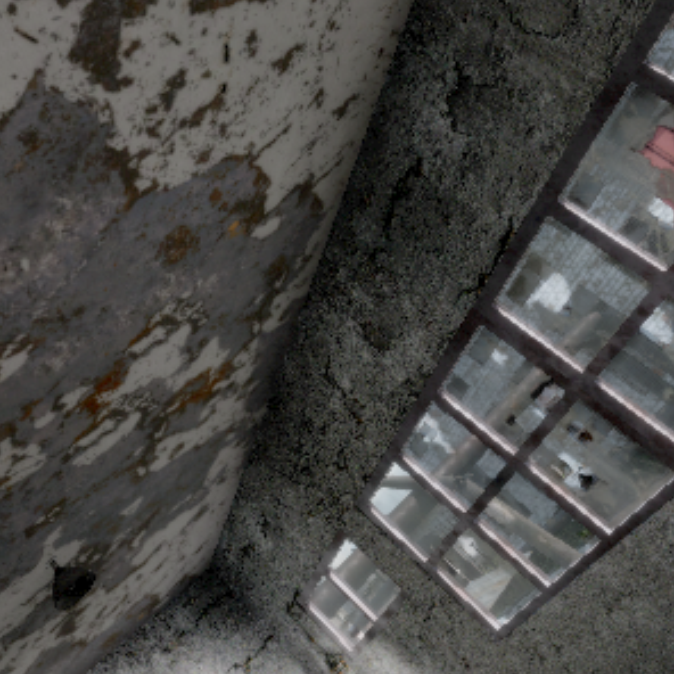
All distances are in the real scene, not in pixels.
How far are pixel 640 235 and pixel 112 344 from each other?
157ft

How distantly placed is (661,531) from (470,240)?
10.9 feet

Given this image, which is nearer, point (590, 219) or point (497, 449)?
point (590, 219)

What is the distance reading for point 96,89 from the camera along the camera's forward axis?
4.16 metres

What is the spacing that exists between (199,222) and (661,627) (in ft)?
20.2

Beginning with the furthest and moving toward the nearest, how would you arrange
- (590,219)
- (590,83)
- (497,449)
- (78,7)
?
(497,449)
(590,219)
(590,83)
(78,7)

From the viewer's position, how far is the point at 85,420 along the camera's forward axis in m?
6.61

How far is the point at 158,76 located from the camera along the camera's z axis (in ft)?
14.7

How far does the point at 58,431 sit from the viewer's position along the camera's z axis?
636cm

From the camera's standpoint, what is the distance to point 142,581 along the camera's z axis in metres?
11.4

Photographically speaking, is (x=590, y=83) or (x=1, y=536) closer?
(x=590, y=83)

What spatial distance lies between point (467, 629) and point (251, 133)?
23.7 ft

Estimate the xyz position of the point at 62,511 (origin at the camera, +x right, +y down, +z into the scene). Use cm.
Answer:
(-290, 182, 749)

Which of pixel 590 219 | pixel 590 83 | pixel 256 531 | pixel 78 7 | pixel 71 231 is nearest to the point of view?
pixel 78 7

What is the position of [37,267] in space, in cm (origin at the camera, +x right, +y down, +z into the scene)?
(-203, -47, 475)

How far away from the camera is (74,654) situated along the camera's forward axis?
11.1 meters

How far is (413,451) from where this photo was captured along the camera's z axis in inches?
1784

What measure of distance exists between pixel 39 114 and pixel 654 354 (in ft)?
78.3

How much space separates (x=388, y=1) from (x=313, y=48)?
2.97 feet

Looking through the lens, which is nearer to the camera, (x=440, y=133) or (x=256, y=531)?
(x=440, y=133)

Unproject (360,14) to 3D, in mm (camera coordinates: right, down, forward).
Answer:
(167, -2596, 5823)

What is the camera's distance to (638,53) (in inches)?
216

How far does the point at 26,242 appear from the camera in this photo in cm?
452
